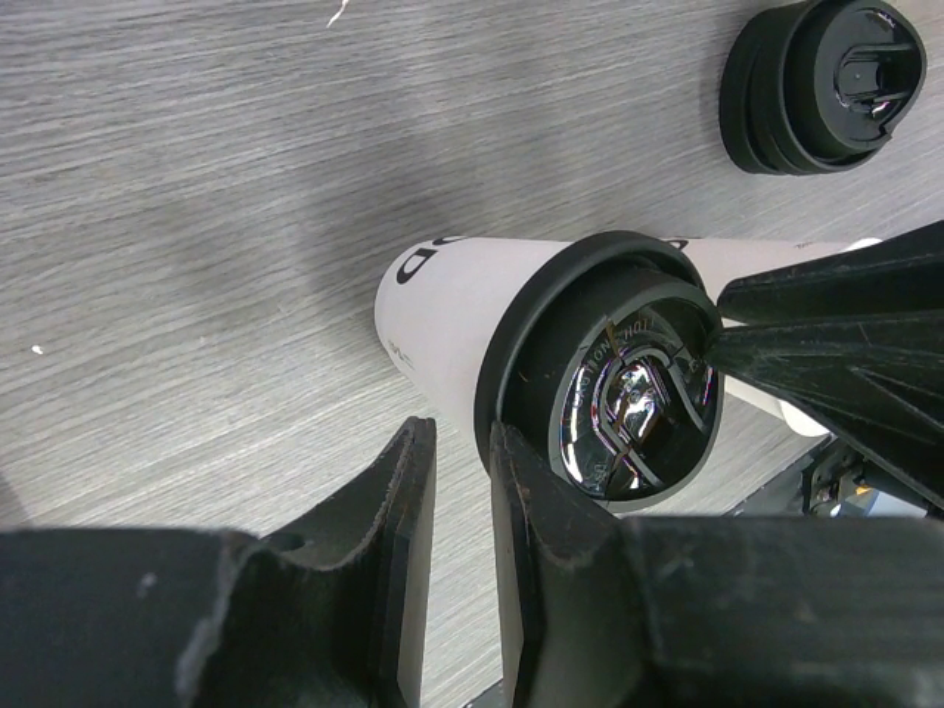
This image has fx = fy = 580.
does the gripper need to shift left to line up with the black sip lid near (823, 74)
No
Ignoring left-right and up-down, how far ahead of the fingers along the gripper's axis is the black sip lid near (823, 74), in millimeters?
202 mm ahead.
